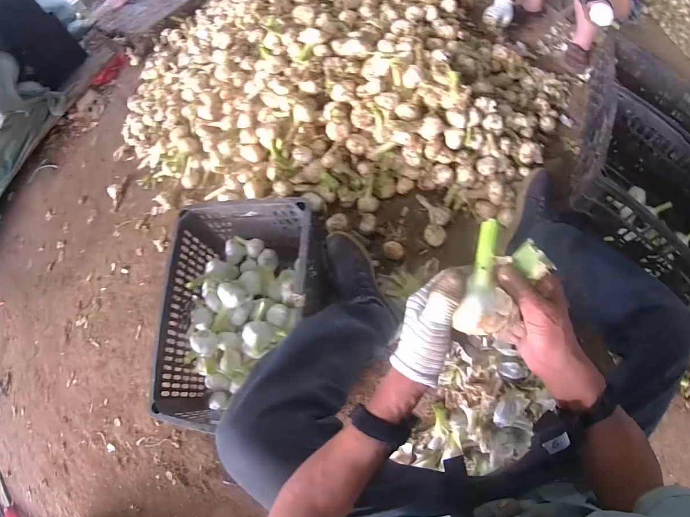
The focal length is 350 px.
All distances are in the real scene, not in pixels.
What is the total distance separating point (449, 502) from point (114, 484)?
95.2 centimetres

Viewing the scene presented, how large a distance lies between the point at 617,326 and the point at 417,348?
415 millimetres

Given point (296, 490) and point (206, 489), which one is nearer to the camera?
point (296, 490)

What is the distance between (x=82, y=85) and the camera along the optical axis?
1.293m

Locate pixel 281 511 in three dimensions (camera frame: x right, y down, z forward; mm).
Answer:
(-64, 259, 288)

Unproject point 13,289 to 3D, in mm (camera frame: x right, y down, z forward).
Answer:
(-1464, 125, 1029)

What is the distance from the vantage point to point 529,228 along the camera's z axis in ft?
2.282

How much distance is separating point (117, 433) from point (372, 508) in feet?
2.654

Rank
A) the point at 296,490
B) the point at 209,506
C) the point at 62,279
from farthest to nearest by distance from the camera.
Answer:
the point at 62,279 → the point at 209,506 → the point at 296,490

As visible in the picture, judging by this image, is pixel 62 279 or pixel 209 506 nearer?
pixel 209 506

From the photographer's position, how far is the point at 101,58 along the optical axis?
1315 mm

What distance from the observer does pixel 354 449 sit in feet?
1.031

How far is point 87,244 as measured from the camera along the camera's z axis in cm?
103.0

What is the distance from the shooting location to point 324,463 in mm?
311

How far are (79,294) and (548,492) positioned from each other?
52.65 inches

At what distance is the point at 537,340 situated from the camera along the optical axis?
30.0cm

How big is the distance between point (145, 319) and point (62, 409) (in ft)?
1.602

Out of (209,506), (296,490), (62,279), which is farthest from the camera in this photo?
(62,279)

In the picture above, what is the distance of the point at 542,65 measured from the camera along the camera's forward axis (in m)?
0.981

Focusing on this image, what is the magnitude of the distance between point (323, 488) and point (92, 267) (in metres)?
1.103

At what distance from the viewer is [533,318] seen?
0.298m

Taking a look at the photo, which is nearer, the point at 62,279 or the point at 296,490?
the point at 296,490

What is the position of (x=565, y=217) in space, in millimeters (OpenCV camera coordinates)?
(559, -107, 765)
